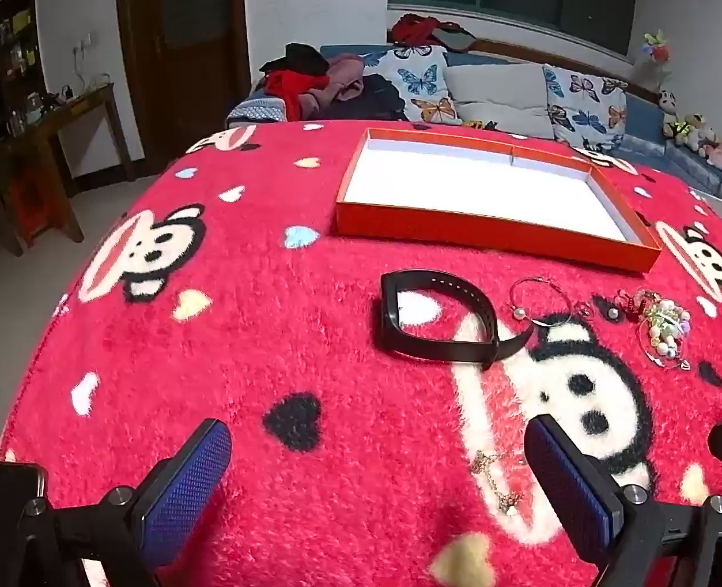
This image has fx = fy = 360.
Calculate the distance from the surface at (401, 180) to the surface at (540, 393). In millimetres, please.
~258 mm
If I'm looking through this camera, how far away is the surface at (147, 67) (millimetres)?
~1687 mm
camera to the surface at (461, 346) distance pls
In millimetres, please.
~194 mm
